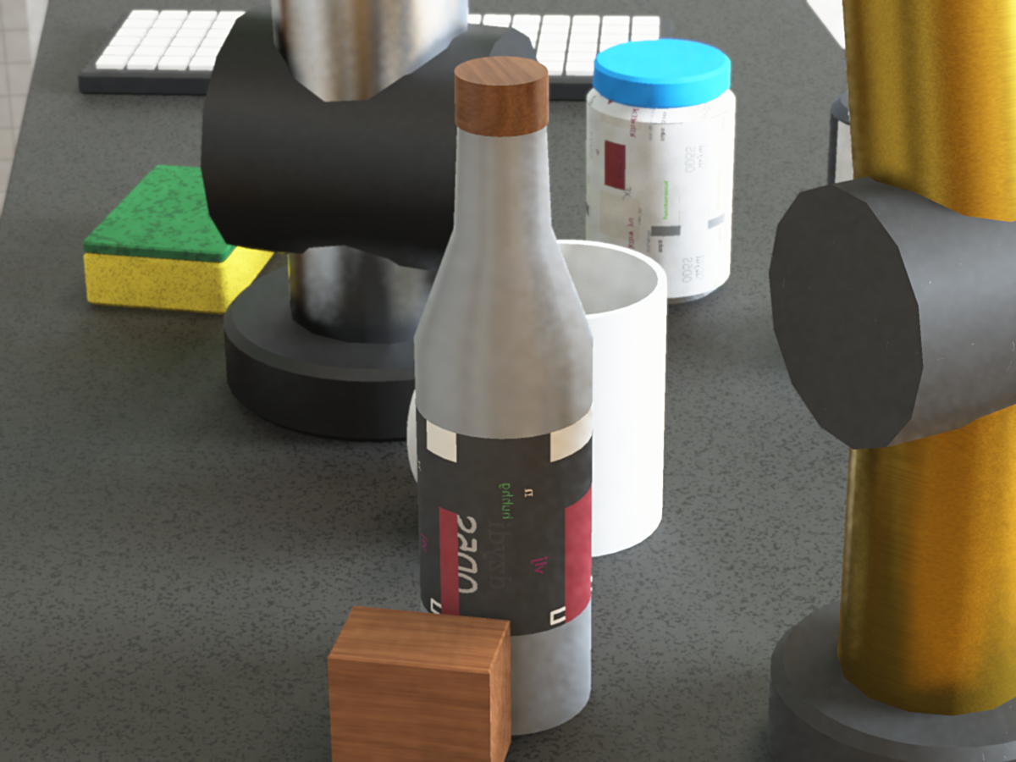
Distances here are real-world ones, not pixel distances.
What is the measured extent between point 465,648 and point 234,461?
26.1 cm

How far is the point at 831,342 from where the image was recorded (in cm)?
76.2

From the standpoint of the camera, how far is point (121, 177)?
1.362m

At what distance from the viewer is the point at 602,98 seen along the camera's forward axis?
46.03 inches

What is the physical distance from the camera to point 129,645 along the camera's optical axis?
911 millimetres

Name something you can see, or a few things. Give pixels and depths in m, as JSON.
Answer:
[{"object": "bottle", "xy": [508, 403], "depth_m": 0.801}, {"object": "block", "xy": [420, 687], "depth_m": 0.808}]

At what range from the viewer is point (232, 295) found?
1190mm

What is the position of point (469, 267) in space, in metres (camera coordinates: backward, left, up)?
(-0.797, 0.012, 0.037)

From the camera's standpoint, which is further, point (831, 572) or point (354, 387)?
point (354, 387)

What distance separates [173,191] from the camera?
1.247 metres

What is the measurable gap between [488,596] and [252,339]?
0.919ft

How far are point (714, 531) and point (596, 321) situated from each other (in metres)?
0.114

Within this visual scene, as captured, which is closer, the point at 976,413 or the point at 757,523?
the point at 976,413

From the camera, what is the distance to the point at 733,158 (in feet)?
4.534

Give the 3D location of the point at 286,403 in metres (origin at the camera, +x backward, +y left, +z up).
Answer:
(-1.063, 0.096, -0.010)

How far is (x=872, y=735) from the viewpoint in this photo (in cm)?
79.1

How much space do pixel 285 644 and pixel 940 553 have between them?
260mm

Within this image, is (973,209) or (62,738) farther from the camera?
(62,738)
